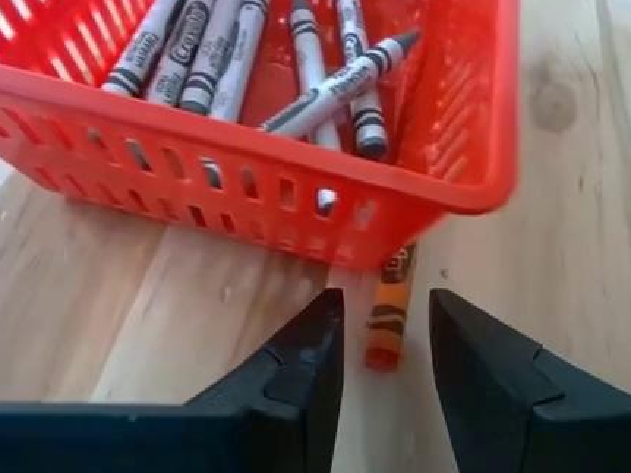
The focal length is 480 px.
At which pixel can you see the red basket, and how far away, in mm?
(470, 125), 89 mm

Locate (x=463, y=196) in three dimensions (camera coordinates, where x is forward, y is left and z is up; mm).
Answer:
(70, -22, 6)

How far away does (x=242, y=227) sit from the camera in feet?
0.371

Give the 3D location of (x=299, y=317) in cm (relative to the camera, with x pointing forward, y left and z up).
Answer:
(8.8, 0.3, -1.5)

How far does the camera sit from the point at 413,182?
7.1cm

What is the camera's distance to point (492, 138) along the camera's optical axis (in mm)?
76

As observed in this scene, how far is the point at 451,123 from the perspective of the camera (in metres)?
0.102

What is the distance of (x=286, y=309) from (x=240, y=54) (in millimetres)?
80

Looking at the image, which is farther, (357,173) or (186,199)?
(186,199)

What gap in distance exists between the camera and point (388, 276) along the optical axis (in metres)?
0.121

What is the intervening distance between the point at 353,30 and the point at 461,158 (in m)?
0.089

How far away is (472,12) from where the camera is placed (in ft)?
0.372

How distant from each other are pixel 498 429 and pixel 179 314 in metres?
0.077

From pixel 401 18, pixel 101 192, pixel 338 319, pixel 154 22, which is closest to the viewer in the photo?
pixel 338 319

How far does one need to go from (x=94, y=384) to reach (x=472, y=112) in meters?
0.098

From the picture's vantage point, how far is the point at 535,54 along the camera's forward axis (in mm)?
180

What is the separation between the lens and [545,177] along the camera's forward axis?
0.489ft

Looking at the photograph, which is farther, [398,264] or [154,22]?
[154,22]
